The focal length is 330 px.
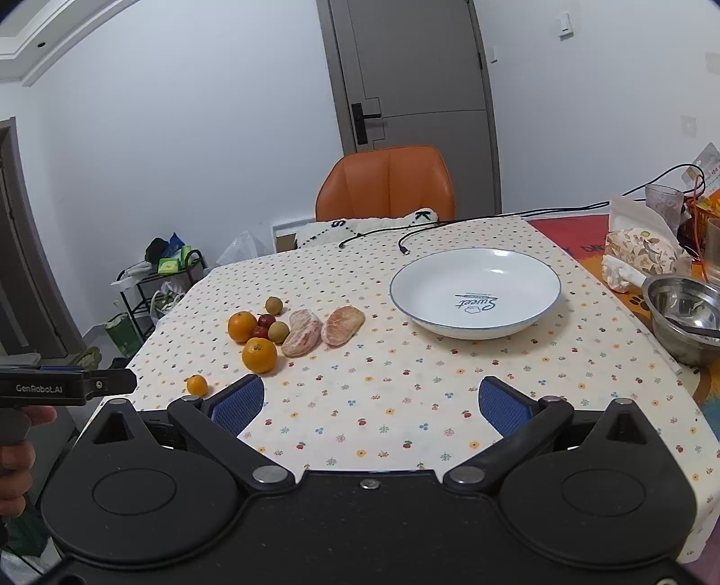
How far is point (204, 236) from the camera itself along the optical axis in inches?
74.63

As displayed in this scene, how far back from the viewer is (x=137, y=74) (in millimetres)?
1357

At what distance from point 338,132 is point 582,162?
4.090ft

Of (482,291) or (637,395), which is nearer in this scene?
(637,395)

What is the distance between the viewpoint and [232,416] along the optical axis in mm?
104

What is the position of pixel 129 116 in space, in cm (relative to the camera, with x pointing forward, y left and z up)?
(148.0, 152.4, 114.9)

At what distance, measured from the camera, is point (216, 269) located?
0.716 metres

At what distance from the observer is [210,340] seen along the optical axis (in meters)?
0.437

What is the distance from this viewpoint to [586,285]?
1.286ft

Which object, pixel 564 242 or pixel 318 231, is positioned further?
pixel 318 231

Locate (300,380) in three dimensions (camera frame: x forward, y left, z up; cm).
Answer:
(33.8, 7.3, -8.6)

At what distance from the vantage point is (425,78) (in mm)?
1540

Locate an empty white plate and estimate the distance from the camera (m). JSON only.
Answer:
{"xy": [531, 275], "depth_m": 0.399}

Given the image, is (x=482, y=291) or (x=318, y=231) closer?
(x=482, y=291)

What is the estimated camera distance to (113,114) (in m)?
1.449

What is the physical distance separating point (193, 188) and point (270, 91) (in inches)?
29.00

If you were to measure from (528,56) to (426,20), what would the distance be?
0.684 metres

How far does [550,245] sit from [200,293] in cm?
65.9

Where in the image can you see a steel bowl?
(684, 315)
